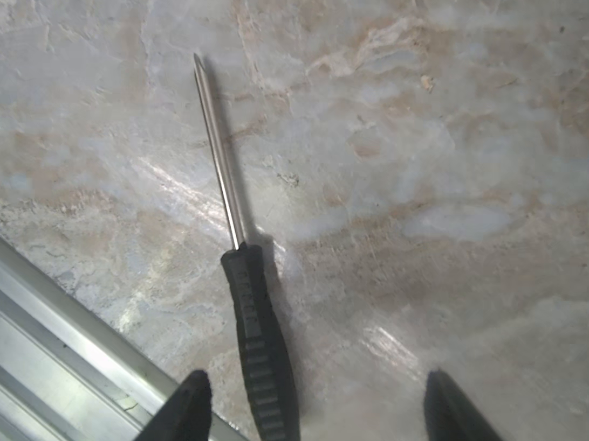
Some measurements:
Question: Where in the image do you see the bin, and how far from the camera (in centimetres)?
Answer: The camera can't see the bin from here.

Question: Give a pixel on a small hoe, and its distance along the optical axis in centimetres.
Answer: I don't see any small hoe in this image.

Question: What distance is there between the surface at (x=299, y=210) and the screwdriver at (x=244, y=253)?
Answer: 2.6 cm

